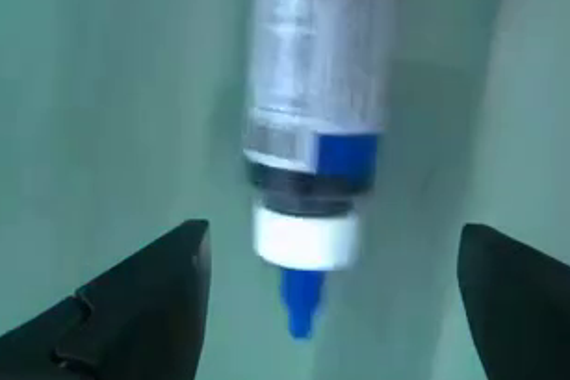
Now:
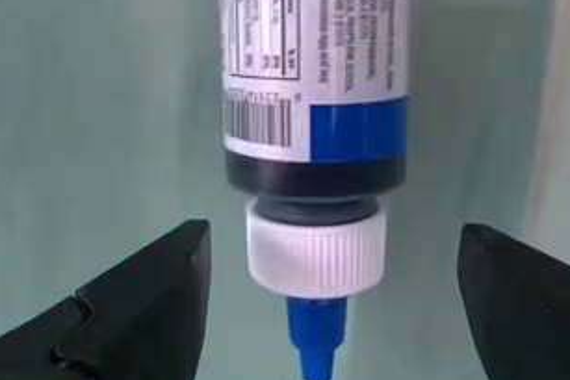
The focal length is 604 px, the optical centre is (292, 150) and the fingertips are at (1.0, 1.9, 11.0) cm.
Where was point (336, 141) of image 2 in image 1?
[333, 160]
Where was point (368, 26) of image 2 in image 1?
[360, 84]
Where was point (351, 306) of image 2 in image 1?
[330, 280]
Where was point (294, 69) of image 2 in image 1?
[305, 108]
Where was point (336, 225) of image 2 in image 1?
[322, 217]
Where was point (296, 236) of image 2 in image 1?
[291, 223]
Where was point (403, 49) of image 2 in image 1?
[382, 97]
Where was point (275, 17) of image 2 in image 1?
[295, 72]
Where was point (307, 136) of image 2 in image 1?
[310, 154]
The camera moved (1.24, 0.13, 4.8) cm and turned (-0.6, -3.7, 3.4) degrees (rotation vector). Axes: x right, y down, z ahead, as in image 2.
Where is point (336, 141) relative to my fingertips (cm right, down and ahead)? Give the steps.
Same point in image 1: (333, 160)
Lens distortion: small
Without the rotation = (333, 160) rotated by (0.6, 3.7, -3.4) degrees = (373, 150)
Parallax in x = 373 − 336 = 37 px
Pixels from centre = 373 − 292 = 81 px
Depth = (focal length × move right − pixels from centre × move ahead) / parallax = (604 × 1.24 − 81 × 4.8) / 37 = (748.96 − 388.8) / 37 = 360.16 / 37 = 9.7 cm
Right of the camera = (x − centre x) × depth / focal length = (336 − 292) × 9.7 / 604 = 0.7 cm
Down from the camera = (y − centre y) × depth / focal length = (141 − 150) × 9.7 / 604 = -0.1 cm
From the fingertips = (right, down, depth) − fingertips = (0.7, -0.1, 9.7) − (1.0, 1.9, 11.0) = (-0.3, -2.0, -1.3) cm
Between the fingers? no
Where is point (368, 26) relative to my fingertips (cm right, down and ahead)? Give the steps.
Same point in image 1: (360, 84)
Lens distortion: small
Without the rotation = (360, 84) rotated by (0.6, 3.7, -3.4) degrees = (396, 72)
Parallax in y = 72 − 26 = 46 px
Pixels from centre = 72 − 150 = -78 px
Depth = (focal length × move down − pixels from centre × move ahead) / parallax = (604 × 0.13 − (-78) × 4.8) / 46 = (78.52 − (-374.4)) / 46 = 452.92 / 46 = 9.8 cm
Right of the camera = (x − centre x) × depth / focal length = (368 − 292) × 9.8 / 604 = 1.2 cm
Down from the camera = (y − centre y) × depth / focal length = (26 − 150) × 9.8 / 604 = -2.0 cm
From the fingertips = (right, down, depth) − fingertips = (1.2, -2.0, 9.8) − (1.0, 1.9, 11.0) = (0.2, -3.9, -1.2) cm
Between the fingers? no
